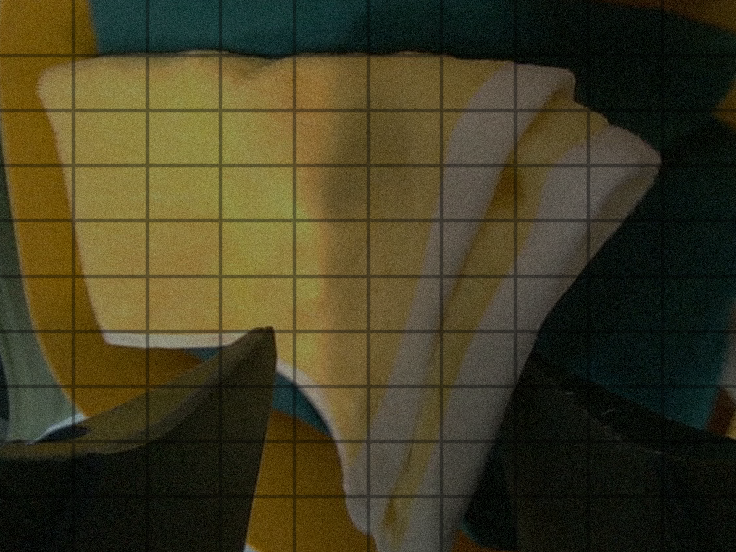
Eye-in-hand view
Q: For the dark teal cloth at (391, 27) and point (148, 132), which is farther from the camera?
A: Point (148, 132).
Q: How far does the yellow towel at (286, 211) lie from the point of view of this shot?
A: 7.5 inches.
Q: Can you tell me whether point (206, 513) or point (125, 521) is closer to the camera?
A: Point (125, 521).
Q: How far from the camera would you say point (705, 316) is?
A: 5.2 inches.
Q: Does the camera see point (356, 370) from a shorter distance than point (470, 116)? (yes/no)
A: No.
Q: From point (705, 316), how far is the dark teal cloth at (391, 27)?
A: 4.9 inches.
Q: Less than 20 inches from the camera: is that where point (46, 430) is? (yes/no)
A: Yes.
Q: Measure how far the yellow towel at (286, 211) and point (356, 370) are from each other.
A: 2.6 inches.
